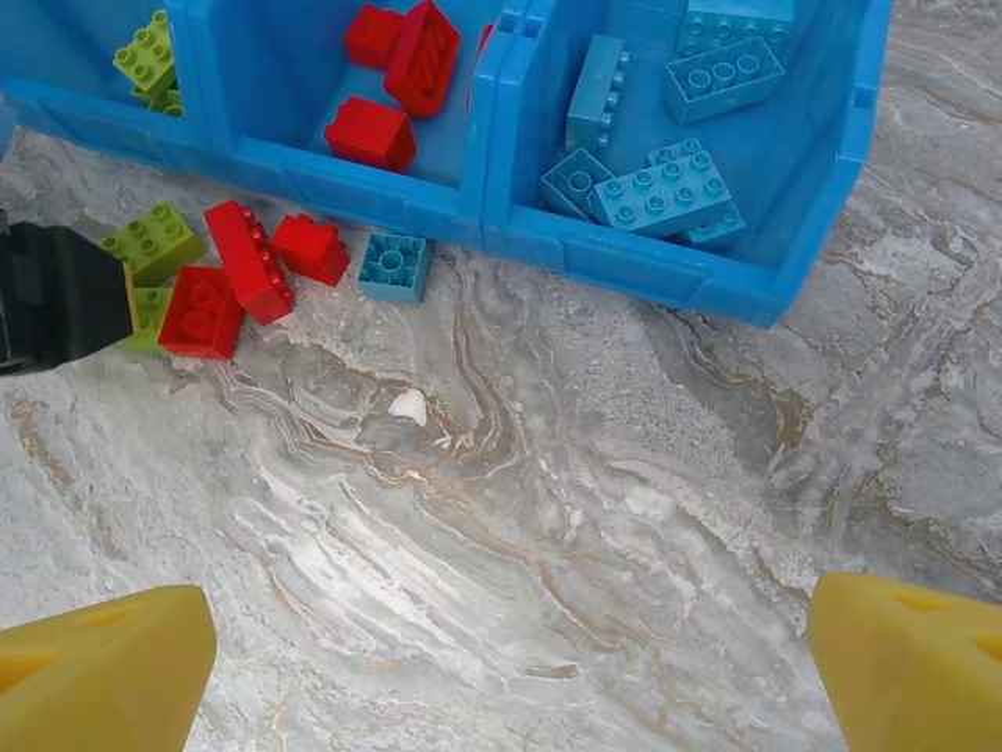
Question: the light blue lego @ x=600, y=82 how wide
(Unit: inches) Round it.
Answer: roughly 1 in

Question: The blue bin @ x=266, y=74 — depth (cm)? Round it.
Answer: Estimated at 33 cm.

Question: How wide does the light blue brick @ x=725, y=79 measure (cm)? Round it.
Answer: 4 cm, roughly.

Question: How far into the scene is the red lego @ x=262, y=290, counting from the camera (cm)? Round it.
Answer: Maybe 32 cm.

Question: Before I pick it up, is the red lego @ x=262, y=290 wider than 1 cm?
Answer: Yes.

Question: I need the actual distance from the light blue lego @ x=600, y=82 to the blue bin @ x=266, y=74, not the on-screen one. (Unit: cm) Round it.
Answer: Roughly 19 cm in a straight line.

